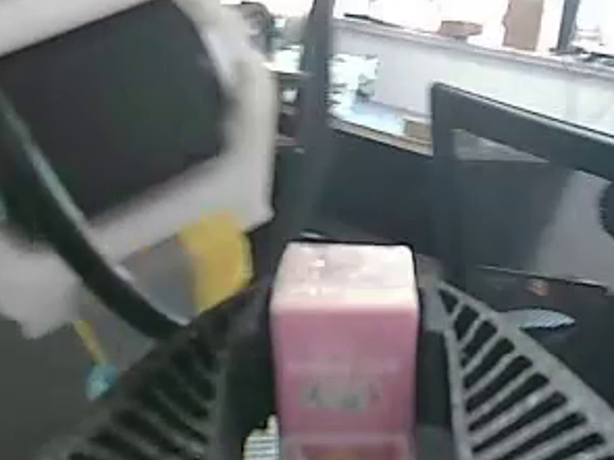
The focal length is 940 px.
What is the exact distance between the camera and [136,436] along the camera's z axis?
0.322 ft

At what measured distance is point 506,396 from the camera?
3.98 inches

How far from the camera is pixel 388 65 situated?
3.201m

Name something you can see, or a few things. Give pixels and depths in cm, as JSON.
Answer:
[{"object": "pink eraser", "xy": [344, 406], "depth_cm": 12.1}]

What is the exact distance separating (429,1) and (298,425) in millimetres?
3237

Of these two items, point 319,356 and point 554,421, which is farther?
point 319,356

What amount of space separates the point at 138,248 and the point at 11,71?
0.096 ft

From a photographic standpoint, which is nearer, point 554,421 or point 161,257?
point 554,421

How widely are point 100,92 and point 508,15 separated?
9.340 ft

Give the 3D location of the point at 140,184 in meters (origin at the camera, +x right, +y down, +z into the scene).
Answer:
(-0.022, -0.006, 0.131)

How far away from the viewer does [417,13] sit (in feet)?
10.678

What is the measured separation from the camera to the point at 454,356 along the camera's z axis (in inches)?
4.27

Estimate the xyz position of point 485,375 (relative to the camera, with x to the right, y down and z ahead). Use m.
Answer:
(0.020, 0.016, 0.105)

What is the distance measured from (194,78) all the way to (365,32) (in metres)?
3.207

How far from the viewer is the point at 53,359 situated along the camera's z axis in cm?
57.6

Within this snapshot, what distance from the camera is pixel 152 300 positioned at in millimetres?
136

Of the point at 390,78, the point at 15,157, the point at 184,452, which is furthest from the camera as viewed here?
the point at 390,78

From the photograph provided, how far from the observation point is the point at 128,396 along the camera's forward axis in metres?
0.103
